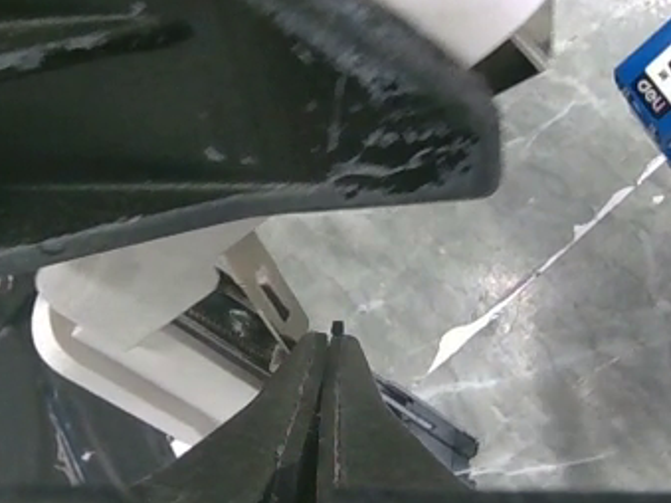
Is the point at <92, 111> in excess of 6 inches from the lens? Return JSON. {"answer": false}
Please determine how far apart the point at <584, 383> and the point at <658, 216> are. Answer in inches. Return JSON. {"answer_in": 2.1}
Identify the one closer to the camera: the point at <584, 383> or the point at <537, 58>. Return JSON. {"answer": "point at <537, 58>"}
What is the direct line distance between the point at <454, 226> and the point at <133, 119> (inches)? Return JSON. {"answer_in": 7.5}
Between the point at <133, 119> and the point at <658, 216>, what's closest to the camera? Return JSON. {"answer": "point at <133, 119>"}
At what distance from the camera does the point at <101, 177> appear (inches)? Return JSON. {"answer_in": 3.5}
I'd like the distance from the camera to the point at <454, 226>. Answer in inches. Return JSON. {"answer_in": 10.4}
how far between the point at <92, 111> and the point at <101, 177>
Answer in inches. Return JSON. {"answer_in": 0.4}
